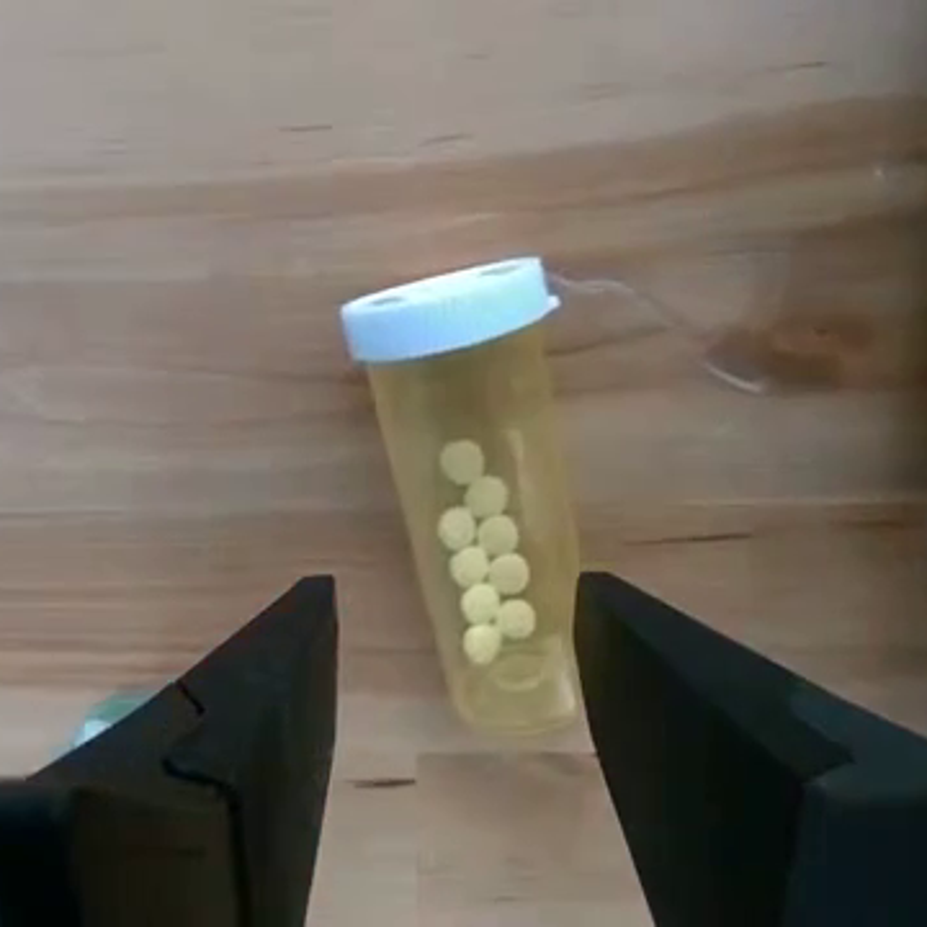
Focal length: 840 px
the yellowish bottle distance along gripper axis (centimeters)	1.3
gripper lateral delta to the yellowish bottle (centimeters; use signs: + is right)	-0.3
Cam view up-or-down from the tool axis for the yellowish bottle	up
